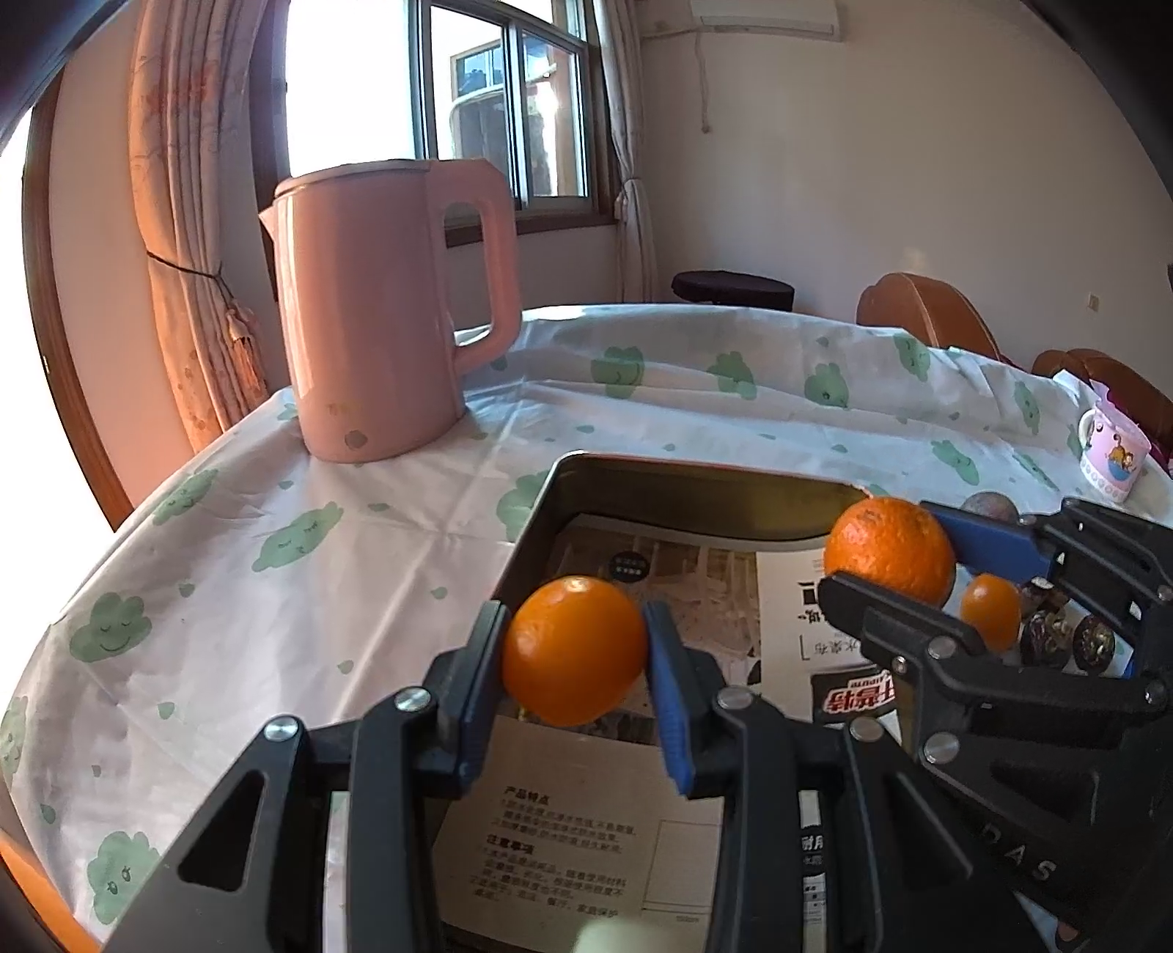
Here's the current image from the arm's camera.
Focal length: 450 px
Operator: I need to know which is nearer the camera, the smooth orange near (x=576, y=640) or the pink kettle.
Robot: smooth orange
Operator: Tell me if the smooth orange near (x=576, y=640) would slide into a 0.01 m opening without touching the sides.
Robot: No.
